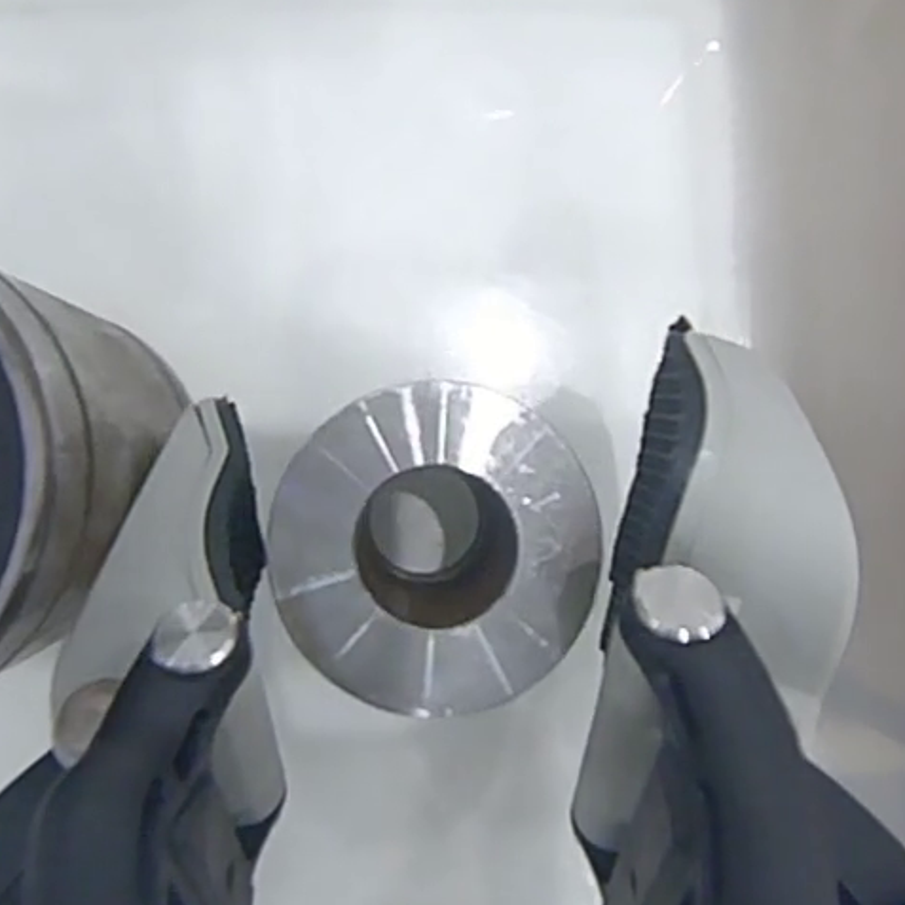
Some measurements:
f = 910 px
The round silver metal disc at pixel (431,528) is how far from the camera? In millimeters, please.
107

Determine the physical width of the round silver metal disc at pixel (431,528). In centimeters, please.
3.8

